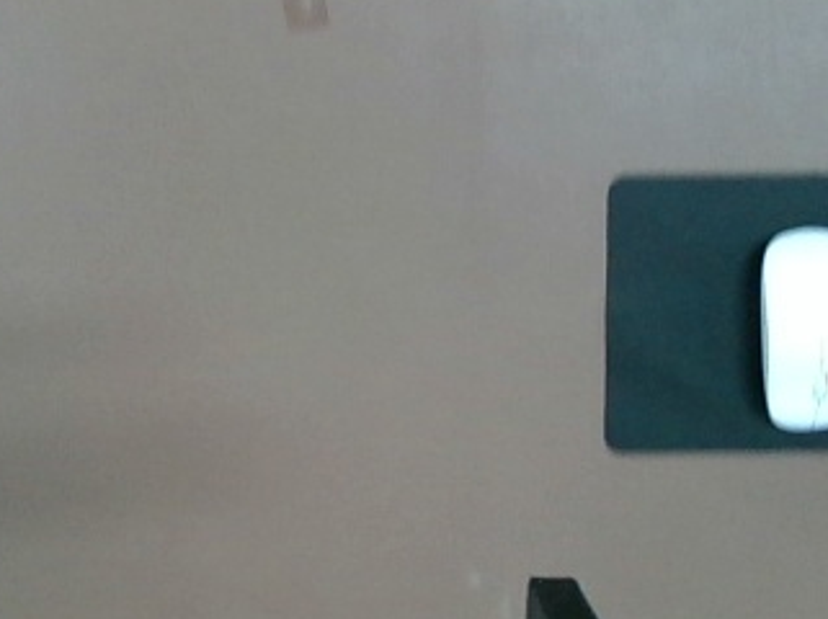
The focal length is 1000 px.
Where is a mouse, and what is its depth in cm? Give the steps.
Pixel: (813, 326)
Edge pixels: (816, 228), (816, 432)
Apparent size = 432 - 228 = 204 px
Actual size ≈ 11.8 cm
Distance from the camera = focal length × actual size / apparent size = 1000 × 11.8 / 204 = 57.8 cm
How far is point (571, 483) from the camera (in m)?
0.59
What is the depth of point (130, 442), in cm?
58.6
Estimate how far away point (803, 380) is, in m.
0.57
